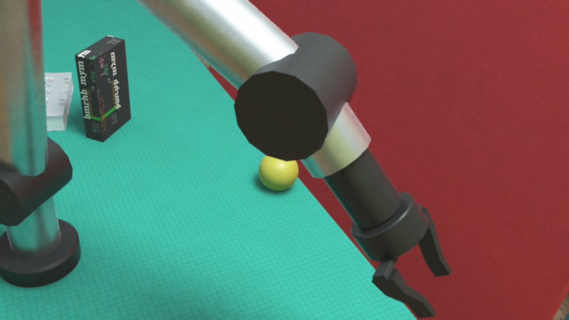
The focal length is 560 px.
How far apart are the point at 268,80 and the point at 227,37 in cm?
5.1

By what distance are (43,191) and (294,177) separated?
40.7 cm

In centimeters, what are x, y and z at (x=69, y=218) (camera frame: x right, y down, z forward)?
(-33.6, 9.1, 87.2)

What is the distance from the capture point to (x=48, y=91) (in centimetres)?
111.3

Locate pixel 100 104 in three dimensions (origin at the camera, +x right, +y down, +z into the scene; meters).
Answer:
(-0.330, -0.100, 1.000)

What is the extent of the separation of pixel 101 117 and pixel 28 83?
0.42 m

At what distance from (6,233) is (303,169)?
2.804ft

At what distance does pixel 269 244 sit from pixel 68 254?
291 mm

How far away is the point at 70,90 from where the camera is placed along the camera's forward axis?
1.16 metres

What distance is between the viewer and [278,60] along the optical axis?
0.46 meters

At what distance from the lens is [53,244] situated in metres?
0.76

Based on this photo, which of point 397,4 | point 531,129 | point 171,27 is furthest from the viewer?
point 397,4

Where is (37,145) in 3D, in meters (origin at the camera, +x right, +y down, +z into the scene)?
(-0.292, -0.017, 0.659)

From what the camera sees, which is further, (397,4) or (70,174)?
(397,4)

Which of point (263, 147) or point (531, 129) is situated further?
point (531, 129)

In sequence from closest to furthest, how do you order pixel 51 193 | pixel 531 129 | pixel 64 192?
pixel 51 193
pixel 531 129
pixel 64 192

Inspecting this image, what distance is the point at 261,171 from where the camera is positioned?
0.95m

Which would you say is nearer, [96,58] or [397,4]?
[96,58]

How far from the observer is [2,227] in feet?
2.76

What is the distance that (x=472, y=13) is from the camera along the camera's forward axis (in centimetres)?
87.7

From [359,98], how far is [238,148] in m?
0.30

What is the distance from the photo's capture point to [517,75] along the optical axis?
2.706 ft

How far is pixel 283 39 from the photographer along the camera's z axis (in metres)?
0.47
